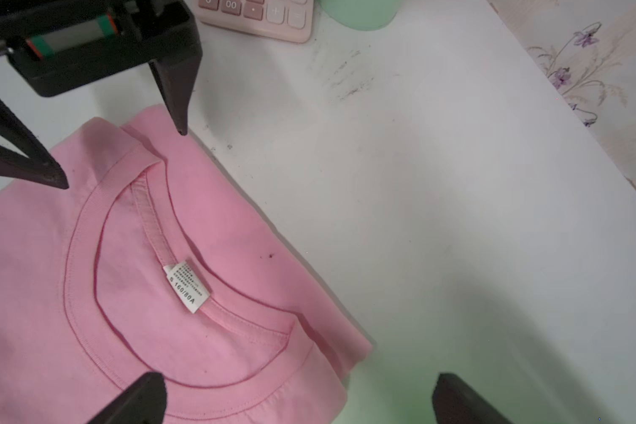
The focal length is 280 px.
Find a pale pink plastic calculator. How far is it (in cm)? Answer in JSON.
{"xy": [263, 5], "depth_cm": 28.1}
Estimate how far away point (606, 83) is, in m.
0.334
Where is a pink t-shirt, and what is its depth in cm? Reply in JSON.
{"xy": [36, 308], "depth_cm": 19.2}
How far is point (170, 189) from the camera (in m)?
0.229
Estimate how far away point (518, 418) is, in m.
0.234
